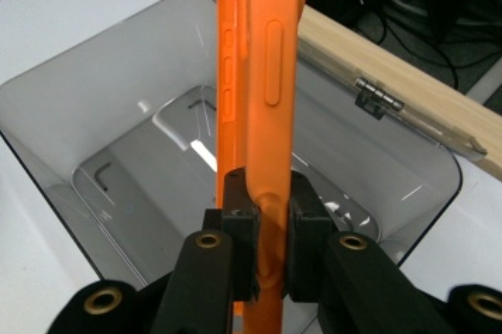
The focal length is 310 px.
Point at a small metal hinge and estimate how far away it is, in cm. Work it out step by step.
Pixel: (374, 100)
Edge pixels: (368, 111), (381, 91)
Size in the image = sqrt((381 - 368)^2 + (111 - 91)^2) = 24 px
Physical size: about 1.3 cm
Depth = focal length * physical size / size in the image = 310 * 1.3 / 24 = 16.8 cm
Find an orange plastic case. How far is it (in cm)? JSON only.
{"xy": [258, 23], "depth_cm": 7.0}
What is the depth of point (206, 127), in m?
0.292
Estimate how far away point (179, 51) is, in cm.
27.6
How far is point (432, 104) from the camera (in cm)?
33.1
